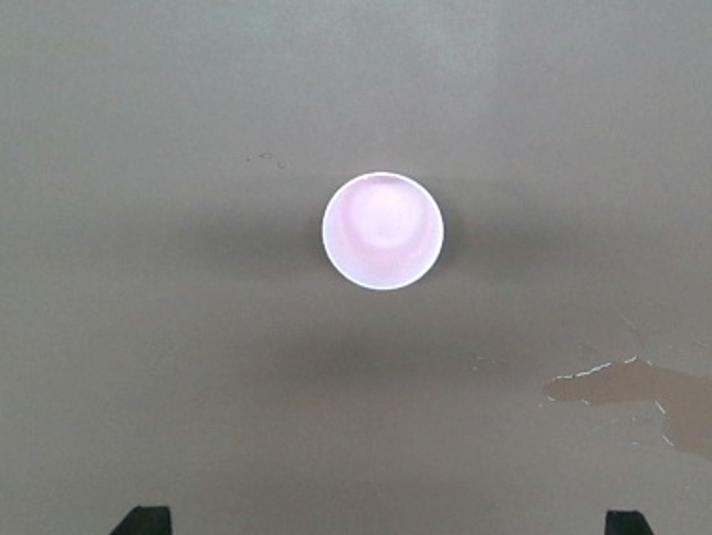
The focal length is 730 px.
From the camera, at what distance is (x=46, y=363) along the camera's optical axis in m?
0.587

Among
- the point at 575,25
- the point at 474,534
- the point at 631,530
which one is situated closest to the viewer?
the point at 631,530

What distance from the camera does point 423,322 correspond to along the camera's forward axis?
564 mm

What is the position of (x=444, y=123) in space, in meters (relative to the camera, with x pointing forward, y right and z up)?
(0.529, 0.065, 0.105)

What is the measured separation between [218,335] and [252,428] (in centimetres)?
8.0

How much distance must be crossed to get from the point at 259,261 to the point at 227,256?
0.94 inches

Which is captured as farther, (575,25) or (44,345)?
(44,345)

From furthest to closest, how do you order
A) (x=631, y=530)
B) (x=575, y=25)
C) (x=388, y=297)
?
(x=388, y=297), (x=575, y=25), (x=631, y=530)

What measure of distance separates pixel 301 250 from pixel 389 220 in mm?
72

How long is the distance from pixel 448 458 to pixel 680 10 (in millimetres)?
385

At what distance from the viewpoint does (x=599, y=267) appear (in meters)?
0.547

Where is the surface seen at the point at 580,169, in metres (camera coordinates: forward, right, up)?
(0.531, 0.168, 0.073)

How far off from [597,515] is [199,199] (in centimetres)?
40.8

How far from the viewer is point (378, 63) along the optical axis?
0.521 metres

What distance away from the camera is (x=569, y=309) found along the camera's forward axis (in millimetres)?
556

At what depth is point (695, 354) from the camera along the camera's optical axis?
559mm

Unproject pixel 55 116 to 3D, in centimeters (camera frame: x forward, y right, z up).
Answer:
(54.3, -21.2, 10.8)

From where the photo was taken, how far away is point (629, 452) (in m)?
0.581

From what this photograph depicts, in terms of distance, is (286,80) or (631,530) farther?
(286,80)

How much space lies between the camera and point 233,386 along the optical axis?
22.98 inches

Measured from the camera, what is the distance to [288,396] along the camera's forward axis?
0.583m

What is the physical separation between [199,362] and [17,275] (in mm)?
147
